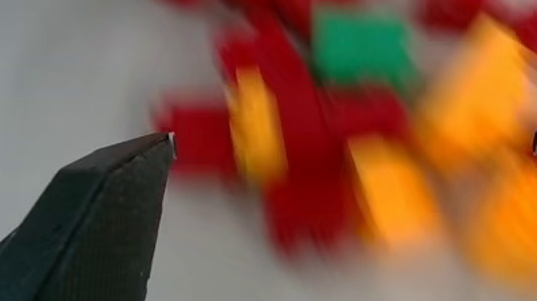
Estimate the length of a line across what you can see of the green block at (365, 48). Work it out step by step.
Actual size ≈ 3.8 cm
Opposite edges: (313, 44), (407, 52)
Size in pixels = √((407 − 313)² + (52 − 44)²) = 94 px
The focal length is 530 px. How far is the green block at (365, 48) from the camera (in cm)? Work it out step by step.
Depth = focal length × actual size ÷ size in pixels = 530 × 3.8 ÷ 94 = 21.4 cm
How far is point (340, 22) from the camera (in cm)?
21.4
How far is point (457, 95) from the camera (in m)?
0.200
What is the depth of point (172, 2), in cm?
24.4
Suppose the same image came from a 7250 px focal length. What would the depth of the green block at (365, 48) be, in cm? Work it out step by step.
Depth = focal length × actual size ÷ size in pixels = 7250 × 3.8 ÷ 94 = 293.1 cm
